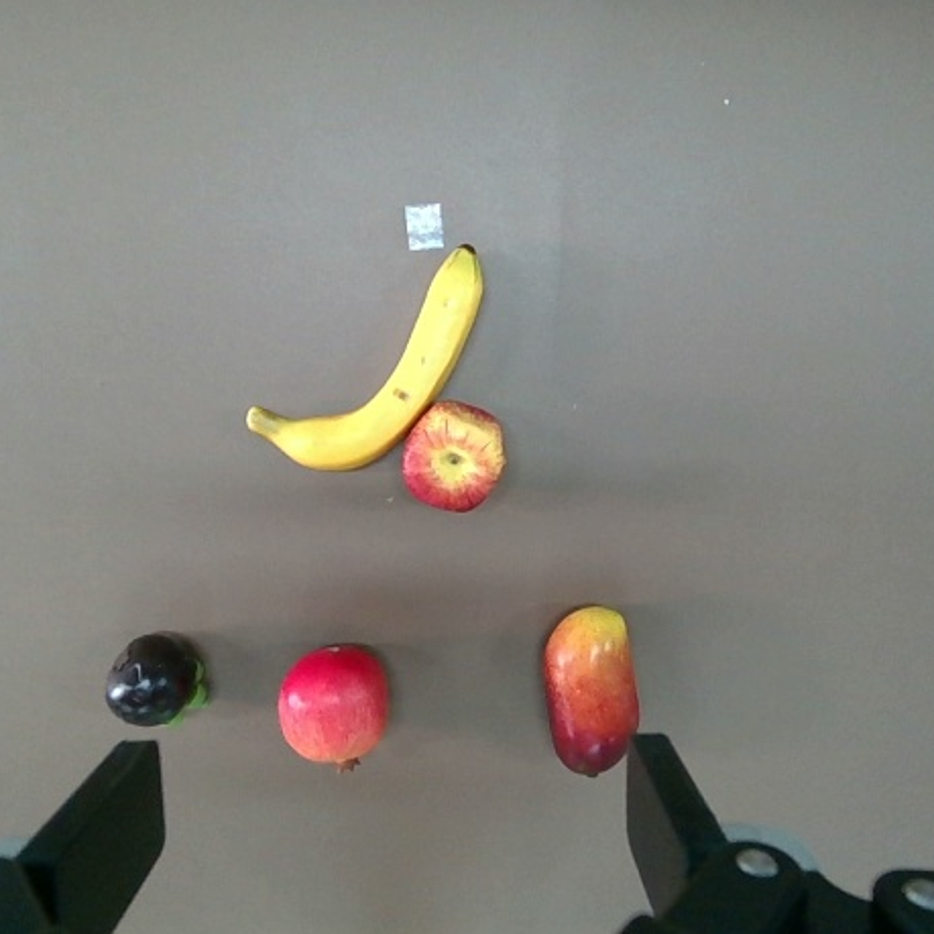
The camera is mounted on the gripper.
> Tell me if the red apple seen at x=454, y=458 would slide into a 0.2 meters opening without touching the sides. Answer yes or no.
yes
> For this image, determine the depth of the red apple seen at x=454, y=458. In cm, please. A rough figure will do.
That's 50 centimeters.
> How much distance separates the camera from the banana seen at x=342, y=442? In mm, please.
Somewhere near 526 millimeters.
